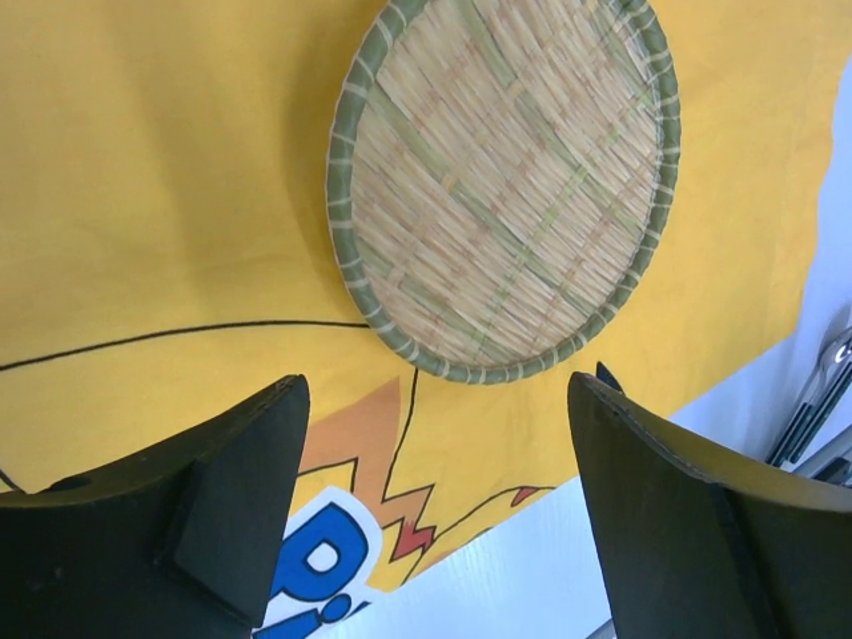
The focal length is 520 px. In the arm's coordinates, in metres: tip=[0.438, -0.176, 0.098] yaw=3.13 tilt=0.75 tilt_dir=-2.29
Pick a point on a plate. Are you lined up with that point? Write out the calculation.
Plate: pixel (513, 188)
Spot straight below the gripper: (344, 319)
Gap right in the picture ≈ 0.079 m
Gap up in the picture ≈ 0.048 m
Picture right, in the arm's axes = (cos(yaw), sin(yaw)) = (cos(3.13), sin(3.13)) = (-1.000, 0.012)
Picture up, in the arm's axes = (-sin(yaw), cos(yaw)) = (-0.012, -1.000)
Move = gap right × picture right + gap up × picture up = 0.079 × (-1.000, 0.012) + 0.048 × (-0.012, -1.000) = (-0.080, -0.047) m
New position = tip + move = (0.438, -0.176) + (-0.080, -0.047) = (0.358, -0.223) m
Length of the move = √((-0.080)² + (-0.047)²) = 0.093 m
Lined up (within 0.02 m)? 0.093 ≥ 0.02, so no
